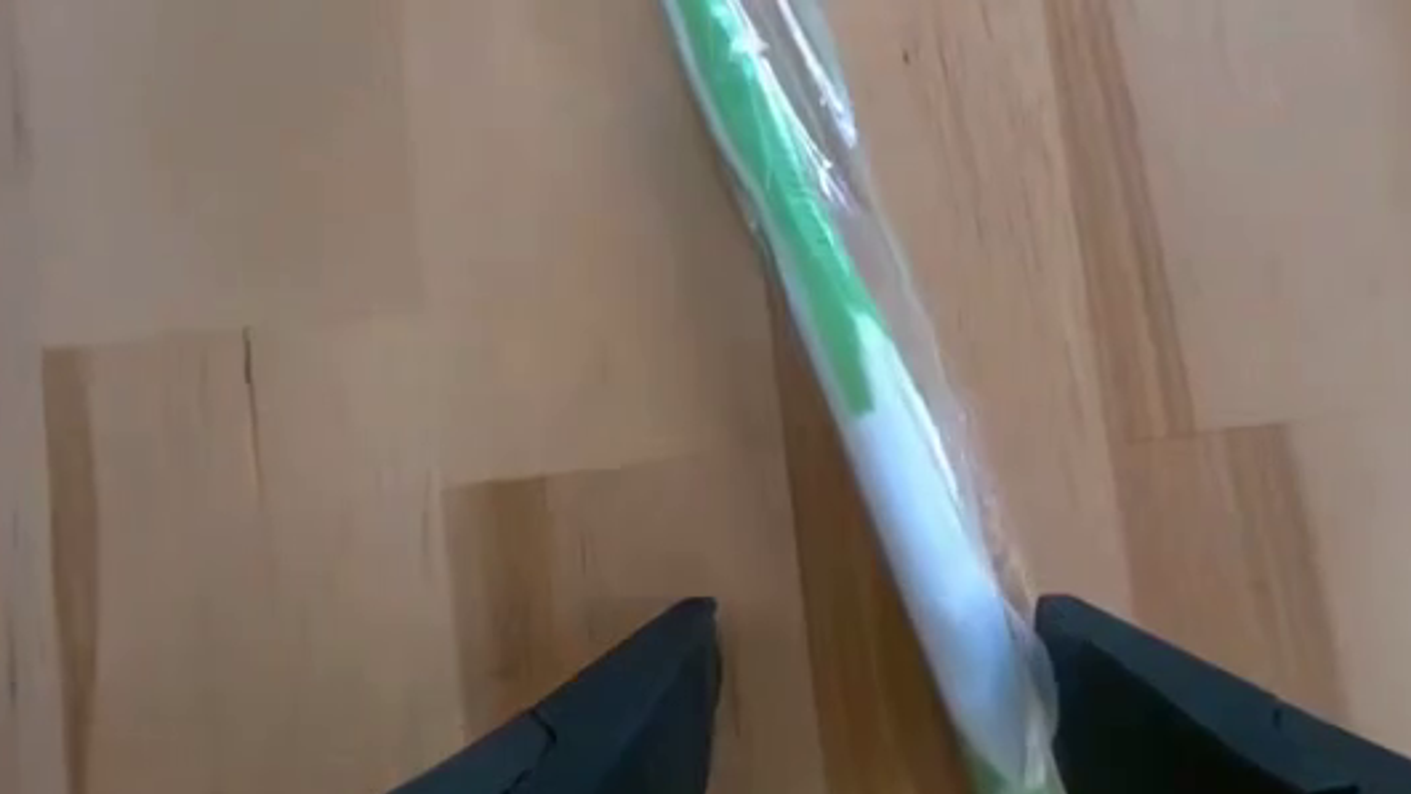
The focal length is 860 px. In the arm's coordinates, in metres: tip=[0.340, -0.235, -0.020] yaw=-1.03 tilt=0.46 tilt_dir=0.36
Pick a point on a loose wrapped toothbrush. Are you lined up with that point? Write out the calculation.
Loose wrapped toothbrush: at (858, 424)
Where the gripper would land: (890, 625)
Error right in the image: about -0.006 m
Error up in the image: about 0.022 m
Image right, in the arm's axes = (cos(yaw), sin(yaw)) = (cos(-1.03), sin(-1.03)) = (0.515, -0.857)
Image up, in the arm's axes = (-sin(yaw), cos(yaw)) = (0.857, 0.515)
Move = error right * image right + error up * image up = -0.006 * (0.515, -0.857) + 0.022 * (0.857, 0.515) = (0.016, 0.016) m
New position = tip + move = (0.340, -0.235) + (0.016, 0.016) = (0.356, -0.219) m
Distance to move = sqrt(0.016^2 + 0.016^2) = 0.023 m
Lined up (within 0.02 m)? 0.023 >= 0.02, so no
